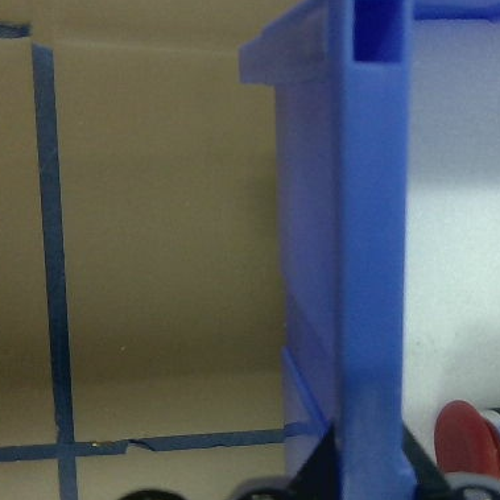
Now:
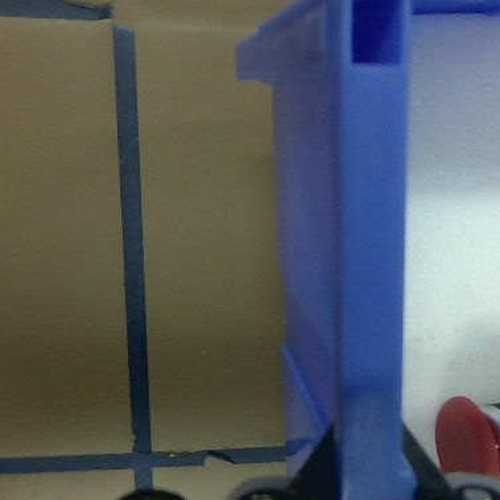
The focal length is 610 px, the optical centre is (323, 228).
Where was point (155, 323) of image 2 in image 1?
[76, 322]
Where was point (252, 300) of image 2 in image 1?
[169, 299]
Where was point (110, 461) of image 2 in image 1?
[34, 451]
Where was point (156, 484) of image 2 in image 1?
[80, 473]
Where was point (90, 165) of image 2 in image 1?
[10, 174]
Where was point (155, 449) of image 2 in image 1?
[77, 439]
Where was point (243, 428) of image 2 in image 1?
[162, 418]
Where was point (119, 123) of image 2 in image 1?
[38, 134]
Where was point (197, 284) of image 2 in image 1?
[116, 285]
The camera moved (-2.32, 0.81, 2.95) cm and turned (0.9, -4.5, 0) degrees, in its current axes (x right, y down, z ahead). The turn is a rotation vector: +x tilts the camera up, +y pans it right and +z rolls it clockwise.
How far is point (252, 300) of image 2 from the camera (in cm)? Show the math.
Same point in image 1: (169, 299)
Lens distortion: small
With the camera's turn undone = (169, 299) rotated by (-0.9, 4.5, 0) degrees = (219, 307)
Parallax in x = 219 - 252 = -33 px
Pixels from centre = 219 - 323 = -104 px
Depth = (focal length * move right - pixels from centre * move ahead) / parallax = (610 * (-2.32) - (-104) * 2.95) / (-33) = (-1415.2 - (-306.8)) / (-33) = -1108.4 / (-33) = 33.6 cm
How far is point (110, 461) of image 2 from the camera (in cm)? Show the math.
Same point in image 1: (34, 451)
Lens distortion: small
With the camera's turn undone = (34, 451) rotated by (-0.9, 4.5, 0) degrees = (89, 454)
Parallax in x = 89 - 110 = -21 px
Pixels from centre = 89 - 323 = -234 px
Depth = (focal length * move right - pixels from centre * move ahead) / parallax = (610 * (-2.32) - (-234) * 2.95) / (-21) = (-1415.2 - (-690.3)) / (-21) = -724.9 / (-21) = 34.5 cm
